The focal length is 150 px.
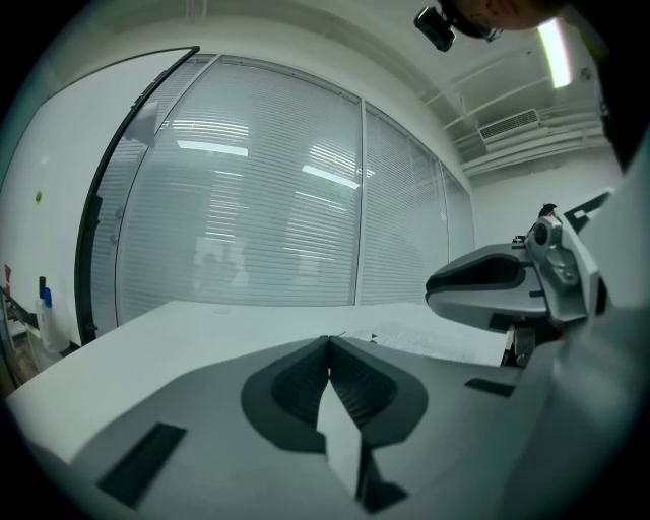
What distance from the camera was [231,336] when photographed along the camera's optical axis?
27.8cm

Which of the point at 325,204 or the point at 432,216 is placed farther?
the point at 432,216

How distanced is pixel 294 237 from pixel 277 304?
0.902 feet

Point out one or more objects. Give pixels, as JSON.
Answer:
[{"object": "book", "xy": [426, 341]}]

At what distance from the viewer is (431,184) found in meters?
1.009

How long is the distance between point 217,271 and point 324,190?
551 mm

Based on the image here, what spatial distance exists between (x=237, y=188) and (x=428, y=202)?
120.5cm

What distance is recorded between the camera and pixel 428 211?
0.968 meters

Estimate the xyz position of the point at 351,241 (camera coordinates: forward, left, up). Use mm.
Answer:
(716, -125, 86)

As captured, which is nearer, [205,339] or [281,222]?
[205,339]

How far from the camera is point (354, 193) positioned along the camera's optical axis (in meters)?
0.723

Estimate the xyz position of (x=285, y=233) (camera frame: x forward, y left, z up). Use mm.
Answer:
(590, 157, 104)

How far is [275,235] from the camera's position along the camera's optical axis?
57.3 centimetres

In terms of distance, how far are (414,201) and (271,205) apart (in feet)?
2.959

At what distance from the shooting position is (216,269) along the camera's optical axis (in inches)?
18.81

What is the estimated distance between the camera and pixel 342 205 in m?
0.696

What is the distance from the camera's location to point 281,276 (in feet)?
1.912

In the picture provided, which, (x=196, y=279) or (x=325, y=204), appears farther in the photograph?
(x=325, y=204)
